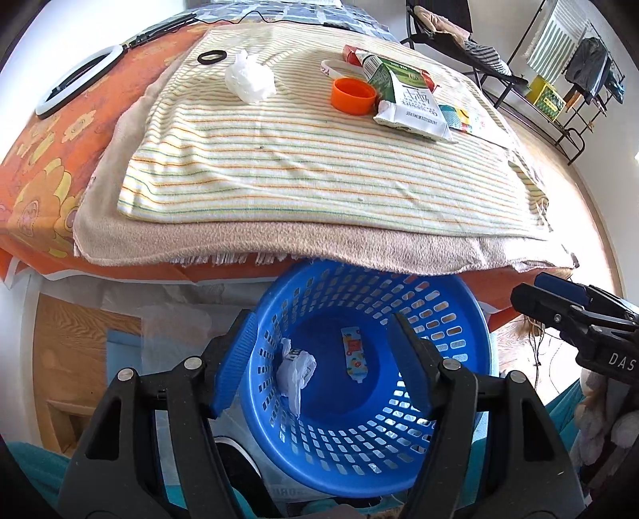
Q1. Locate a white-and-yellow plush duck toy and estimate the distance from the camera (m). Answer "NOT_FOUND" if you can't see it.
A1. NOT_FOUND

Q2. Give the pixel coordinates of a blue basket. Answer "NOT_FOUND" if you can't see it.
A2. [459, 319]

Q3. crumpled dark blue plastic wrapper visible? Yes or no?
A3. no

Q4. Point to a striped towel, then give the depth in m. Answer "NOT_FOUND" if you can't see it.
A4. [320, 168], 0.179 m

Q5. Give a pixel on a crumpled white wrapper, and its distance along the optical axis in m. Answer "NOT_FOUND" if you can't see it.
A5. [296, 369], 0.330 m

